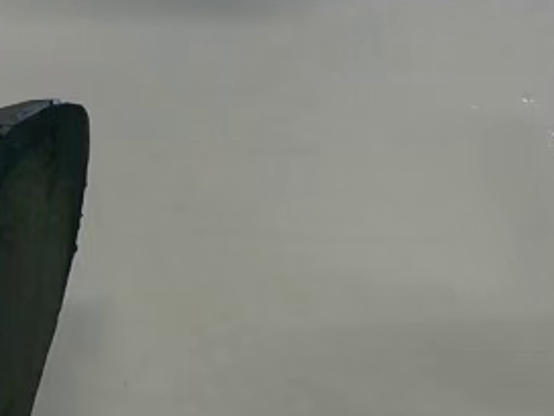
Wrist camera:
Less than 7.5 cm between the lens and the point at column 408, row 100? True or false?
false
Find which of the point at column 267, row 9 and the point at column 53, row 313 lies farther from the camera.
the point at column 267, row 9
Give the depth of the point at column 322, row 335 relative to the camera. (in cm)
13.1 cm
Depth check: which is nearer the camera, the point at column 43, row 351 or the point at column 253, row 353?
the point at column 43, row 351
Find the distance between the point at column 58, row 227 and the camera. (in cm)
8.9 cm
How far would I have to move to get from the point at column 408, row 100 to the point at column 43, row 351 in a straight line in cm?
9.5 cm
